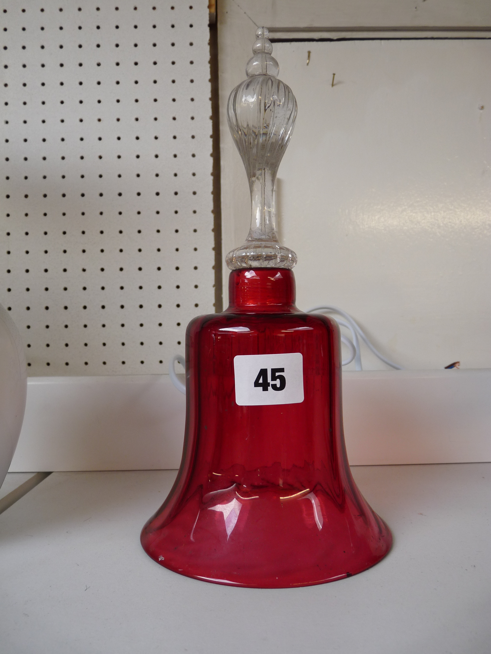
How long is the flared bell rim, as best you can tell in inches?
5.1
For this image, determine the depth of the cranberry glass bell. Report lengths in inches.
14.1
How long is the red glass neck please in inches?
1.6
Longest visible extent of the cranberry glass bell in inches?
12.8
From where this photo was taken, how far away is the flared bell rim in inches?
13.4
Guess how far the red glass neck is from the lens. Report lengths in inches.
14.8
